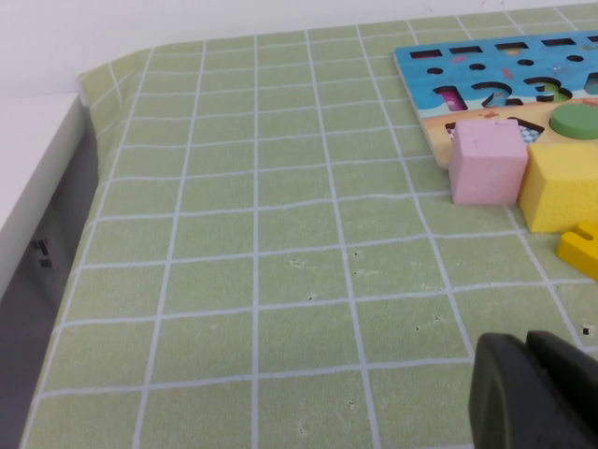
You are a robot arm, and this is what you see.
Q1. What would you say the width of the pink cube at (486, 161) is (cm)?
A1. 4.4 cm

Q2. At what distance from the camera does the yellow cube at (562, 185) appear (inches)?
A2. 11.9 in

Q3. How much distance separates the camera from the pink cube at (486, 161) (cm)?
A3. 32.4 cm

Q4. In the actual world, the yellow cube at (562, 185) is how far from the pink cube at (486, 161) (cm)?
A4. 4.2 cm

